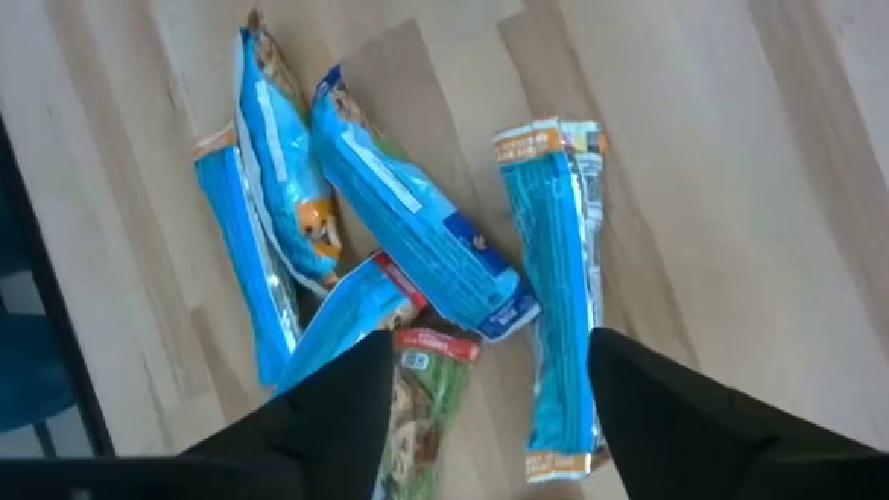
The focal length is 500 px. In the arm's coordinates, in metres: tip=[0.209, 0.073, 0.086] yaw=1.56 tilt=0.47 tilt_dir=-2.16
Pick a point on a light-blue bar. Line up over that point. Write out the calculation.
Light-blue bar: at (556, 304)
Going straight down, the gripper lands at: (565, 301)
Error right in the image ≈ -0.003 m
Error up in the image ≈ -0.001 m
Image right, in the arm's axes = (cos(yaw), sin(yaw)) = (cos(1.56), sin(1.56)) = (0.011, 1.000)
Image up, in the arm's axes = (-sin(yaw), cos(yaw)) = (-1.000, 0.011)
Move = error right · image right + error up · image up = -0.003 · (0.011, 1.000) + (-0.001) · (-1.000, 0.011) = (0.001, -0.003) m
Goal = tip + move = (0.209, 0.073) + (0.001, -0.003) = (0.210, 0.070) m
Distance to move = √(0.001² + (-0.003)²) = 0.003 m
Lined up before moving (within 0.02 m)? 0.003 < 0.02, so yes
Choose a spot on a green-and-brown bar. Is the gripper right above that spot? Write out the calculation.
Green-and-brown bar: at (424, 409)
Going straight down, the gripper lands at: (565, 301)
Error right in the image ≈ -0.058 m
Error up in the image ≈ -0.051 m
Image right, in the arm's axes = (cos(yaw), sin(yaw)) = (cos(1.56), sin(1.56)) = (0.011, 1.000)
Image up, in the arm's axes = (-sin(yaw), cos(yaw)) = (-1.000, 0.011)
Move = error right · image right + error up · image up = -0.058 · (0.011, 1.000) + (-0.051) · (-1.000, 0.011) = (0.050, -0.059) m
Goal = tip + move = (0.209, 0.073) + (0.050, -0.059) = (0.259, 0.014) m
Distance to move = √(0.050² + (-0.059)²) = 0.077 m
Lined up (within 0.02 m)? 0.077 ≥ 0.02, so no
